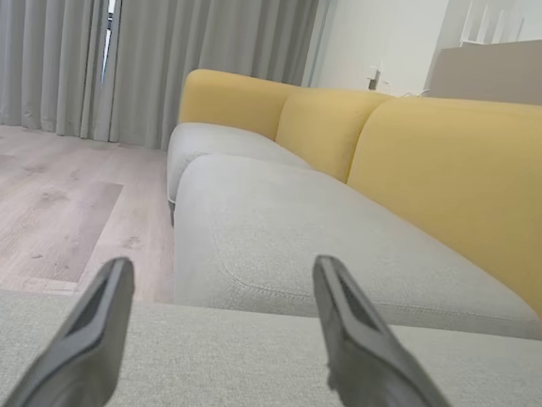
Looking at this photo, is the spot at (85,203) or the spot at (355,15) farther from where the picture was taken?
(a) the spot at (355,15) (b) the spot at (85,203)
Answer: a
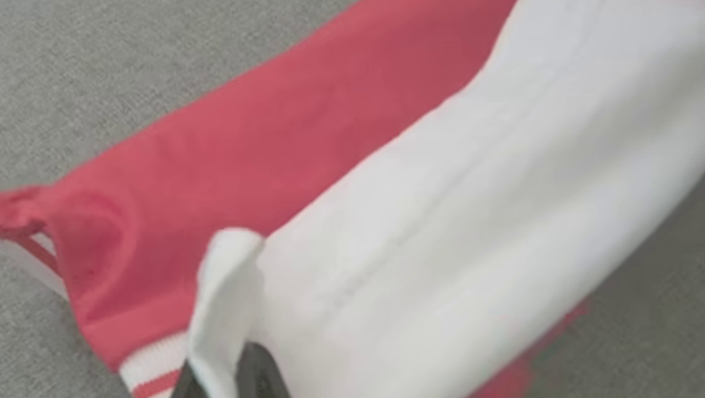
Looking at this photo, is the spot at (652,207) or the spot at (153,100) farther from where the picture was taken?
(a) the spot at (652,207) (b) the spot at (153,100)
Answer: b
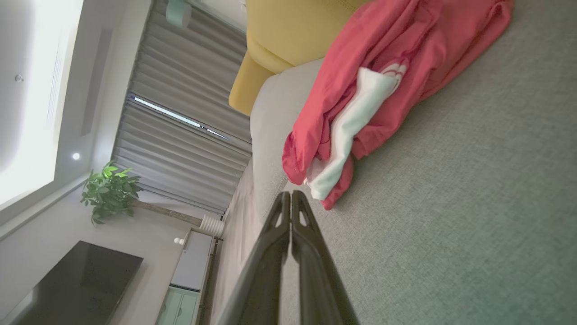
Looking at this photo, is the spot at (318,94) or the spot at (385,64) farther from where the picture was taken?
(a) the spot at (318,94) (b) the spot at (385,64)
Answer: a
